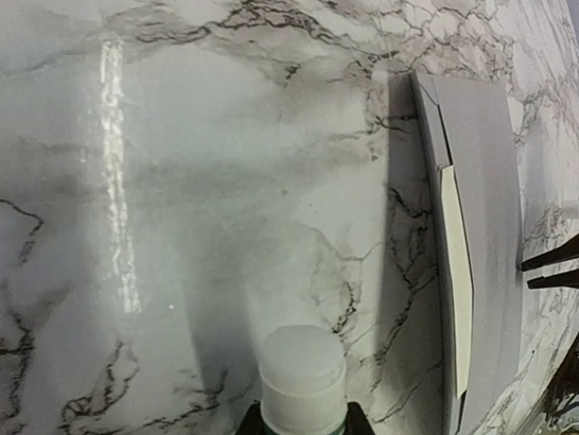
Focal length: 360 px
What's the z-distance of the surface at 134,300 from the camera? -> 8.2 cm
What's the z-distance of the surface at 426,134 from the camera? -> 14.3 cm
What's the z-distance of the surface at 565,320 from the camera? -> 33.9 cm
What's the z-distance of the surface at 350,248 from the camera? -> 12.2 cm
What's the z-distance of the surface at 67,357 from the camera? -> 7.2 cm
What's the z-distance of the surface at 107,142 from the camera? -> 7.8 cm
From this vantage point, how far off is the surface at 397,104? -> 13.5 cm
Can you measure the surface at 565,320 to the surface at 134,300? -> 47.1 cm
